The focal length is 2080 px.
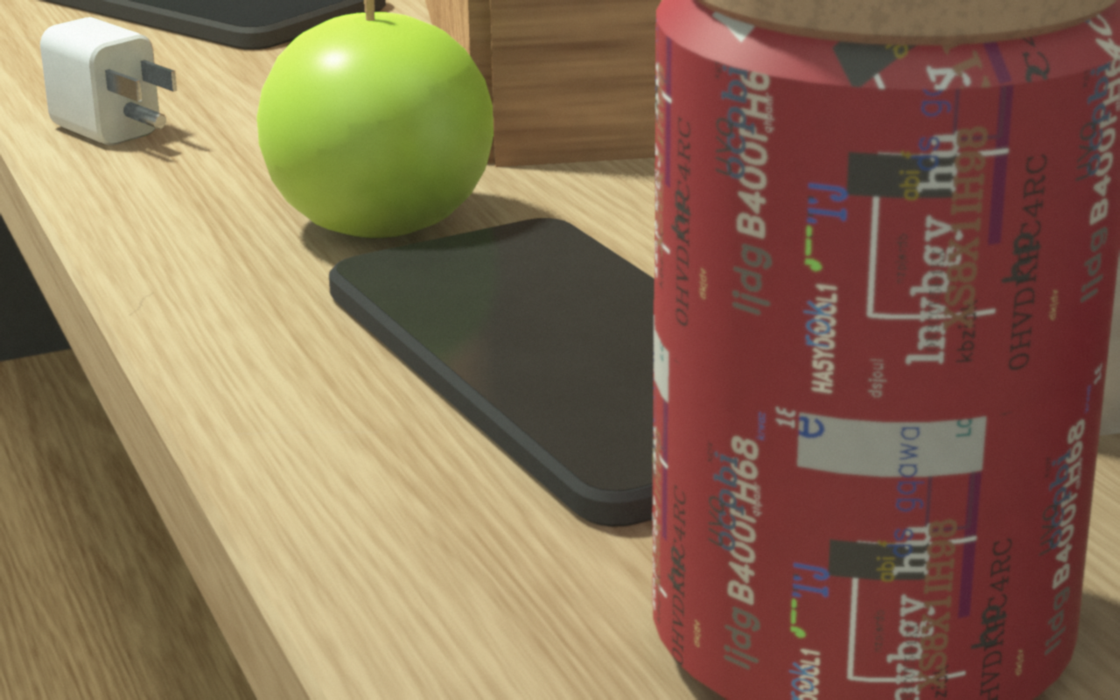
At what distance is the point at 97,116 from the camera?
62.7 centimetres

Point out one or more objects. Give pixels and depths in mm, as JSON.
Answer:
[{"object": "charger", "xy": [103, 80], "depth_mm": 624}]

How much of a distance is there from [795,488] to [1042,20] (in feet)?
0.270

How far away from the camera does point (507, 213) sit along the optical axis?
57.9 cm

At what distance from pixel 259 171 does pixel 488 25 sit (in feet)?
0.264

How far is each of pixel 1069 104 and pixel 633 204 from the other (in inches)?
11.18

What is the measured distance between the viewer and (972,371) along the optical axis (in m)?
0.318

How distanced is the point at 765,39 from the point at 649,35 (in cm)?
29.8

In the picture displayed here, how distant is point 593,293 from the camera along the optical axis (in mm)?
507

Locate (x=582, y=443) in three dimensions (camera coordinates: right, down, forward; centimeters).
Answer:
(0.5, 2.0, 43.6)

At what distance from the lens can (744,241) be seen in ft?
1.046

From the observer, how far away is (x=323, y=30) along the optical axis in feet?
1.787

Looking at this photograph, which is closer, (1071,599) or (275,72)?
(1071,599)

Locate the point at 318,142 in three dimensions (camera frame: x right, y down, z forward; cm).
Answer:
(-6.2, -5.3, 53.1)

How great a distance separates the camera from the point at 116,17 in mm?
758

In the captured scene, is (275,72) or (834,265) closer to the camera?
(834,265)

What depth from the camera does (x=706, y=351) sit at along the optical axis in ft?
1.093

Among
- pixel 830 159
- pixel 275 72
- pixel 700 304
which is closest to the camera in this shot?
pixel 830 159
